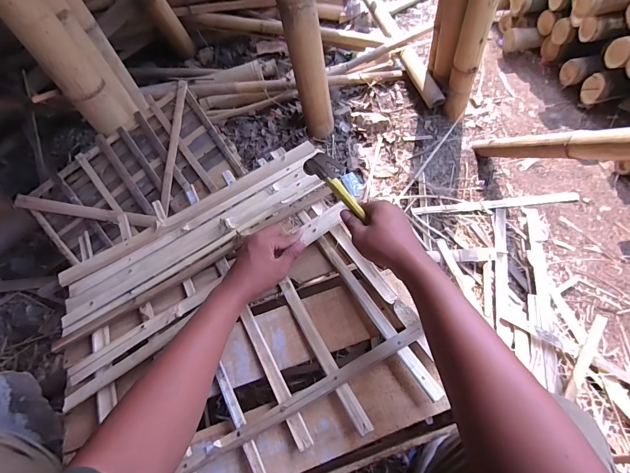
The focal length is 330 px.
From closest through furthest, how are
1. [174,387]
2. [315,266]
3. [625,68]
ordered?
1. [174,387]
2. [315,266]
3. [625,68]

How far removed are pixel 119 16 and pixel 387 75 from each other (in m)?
1.01

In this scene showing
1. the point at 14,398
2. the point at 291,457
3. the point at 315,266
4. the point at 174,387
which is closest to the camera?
the point at 174,387

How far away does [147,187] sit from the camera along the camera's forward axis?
863 millimetres

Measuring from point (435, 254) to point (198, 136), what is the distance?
70.1 cm

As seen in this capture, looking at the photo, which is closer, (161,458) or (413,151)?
(161,458)

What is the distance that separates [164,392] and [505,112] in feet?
4.47

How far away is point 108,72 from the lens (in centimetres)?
83.7

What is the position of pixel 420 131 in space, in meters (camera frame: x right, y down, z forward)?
(0.366, -0.362, 1.153)

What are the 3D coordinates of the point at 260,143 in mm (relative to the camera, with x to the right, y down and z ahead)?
(-192, -328, 1177)

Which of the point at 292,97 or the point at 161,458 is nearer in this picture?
the point at 161,458

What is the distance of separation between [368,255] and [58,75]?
787 mm

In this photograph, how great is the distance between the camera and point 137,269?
1.902ft

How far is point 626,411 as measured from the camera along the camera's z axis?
70.0 cm

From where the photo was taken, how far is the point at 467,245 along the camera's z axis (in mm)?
922

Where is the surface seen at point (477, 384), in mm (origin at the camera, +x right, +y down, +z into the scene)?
(149, 135, 306)

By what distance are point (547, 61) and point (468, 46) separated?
23.28 inches

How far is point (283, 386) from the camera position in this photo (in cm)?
46.1

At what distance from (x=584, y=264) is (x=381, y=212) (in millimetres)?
786

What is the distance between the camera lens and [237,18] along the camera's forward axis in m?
1.36

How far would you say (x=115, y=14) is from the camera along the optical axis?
120.8cm

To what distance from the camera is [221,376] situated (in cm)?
47.2

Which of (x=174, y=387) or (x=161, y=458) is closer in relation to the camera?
(x=161, y=458)
